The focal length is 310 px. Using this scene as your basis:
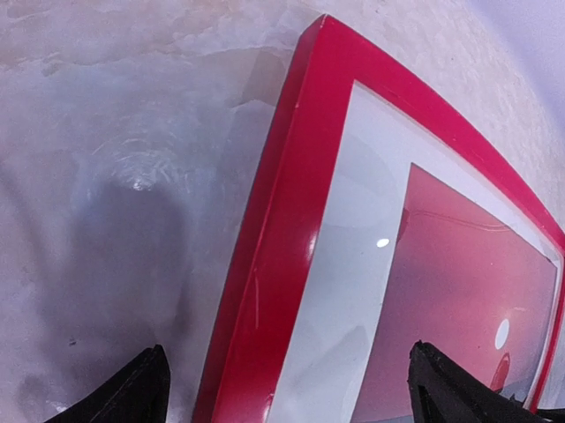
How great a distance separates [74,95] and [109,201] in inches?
1.57

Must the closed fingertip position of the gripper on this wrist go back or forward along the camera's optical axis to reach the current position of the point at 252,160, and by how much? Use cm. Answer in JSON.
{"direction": "forward", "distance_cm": 2.0}

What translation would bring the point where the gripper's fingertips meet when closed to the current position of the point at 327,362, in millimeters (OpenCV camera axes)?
(19, 16, 33)

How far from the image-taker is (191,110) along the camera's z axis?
0.343 feet

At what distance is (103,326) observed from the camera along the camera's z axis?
0.088 meters

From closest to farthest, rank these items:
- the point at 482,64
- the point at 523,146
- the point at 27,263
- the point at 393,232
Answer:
the point at 27,263 → the point at 393,232 → the point at 482,64 → the point at 523,146

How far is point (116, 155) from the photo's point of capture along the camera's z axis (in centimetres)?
9.3

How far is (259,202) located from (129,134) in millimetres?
51

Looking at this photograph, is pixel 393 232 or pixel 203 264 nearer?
pixel 203 264

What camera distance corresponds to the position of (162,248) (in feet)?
0.325

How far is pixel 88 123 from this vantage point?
8.8 centimetres

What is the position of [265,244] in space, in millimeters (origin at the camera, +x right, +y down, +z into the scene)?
(-6, 10, 96)

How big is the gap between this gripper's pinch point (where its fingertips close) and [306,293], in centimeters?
3.5

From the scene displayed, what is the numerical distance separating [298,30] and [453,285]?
166 mm

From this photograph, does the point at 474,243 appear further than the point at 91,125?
Yes

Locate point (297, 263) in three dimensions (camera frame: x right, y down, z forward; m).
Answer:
(0.004, 0.017, 0.100)

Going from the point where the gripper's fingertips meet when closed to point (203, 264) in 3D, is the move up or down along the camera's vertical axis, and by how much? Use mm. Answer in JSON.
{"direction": "up", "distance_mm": 32}

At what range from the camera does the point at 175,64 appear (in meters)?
0.102

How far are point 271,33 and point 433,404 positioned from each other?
6.00 inches

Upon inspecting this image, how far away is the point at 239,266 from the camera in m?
0.101

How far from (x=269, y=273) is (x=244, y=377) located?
35 mm

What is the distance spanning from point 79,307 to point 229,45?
0.367ft

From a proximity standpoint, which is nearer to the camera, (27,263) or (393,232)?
(27,263)

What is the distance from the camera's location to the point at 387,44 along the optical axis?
152 mm

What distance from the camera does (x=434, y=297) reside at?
0.524 feet

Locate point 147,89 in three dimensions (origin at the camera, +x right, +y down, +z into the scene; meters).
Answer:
(-0.048, -0.043, 0.097)

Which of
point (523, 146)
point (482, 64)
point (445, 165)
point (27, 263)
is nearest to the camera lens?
point (27, 263)
